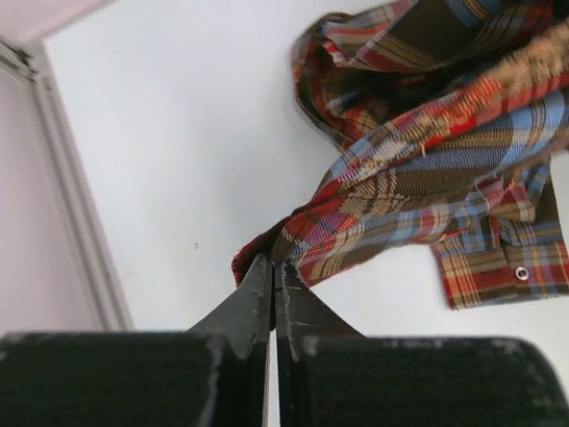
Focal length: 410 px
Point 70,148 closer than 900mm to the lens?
Yes.

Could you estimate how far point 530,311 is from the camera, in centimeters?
It's 40.2cm away.

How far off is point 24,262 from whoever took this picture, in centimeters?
The depth is 44.5cm.

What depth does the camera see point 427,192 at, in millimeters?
Approximately 156mm.

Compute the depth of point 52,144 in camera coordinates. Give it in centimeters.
Somewhere near 55.8cm.

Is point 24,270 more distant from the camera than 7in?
Yes.

